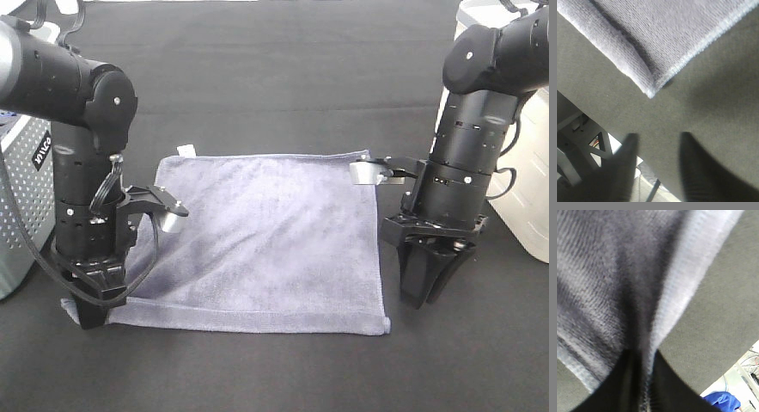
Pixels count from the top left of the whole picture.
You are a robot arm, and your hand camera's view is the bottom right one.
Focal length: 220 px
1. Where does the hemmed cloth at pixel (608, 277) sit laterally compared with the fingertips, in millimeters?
left by 15 mm
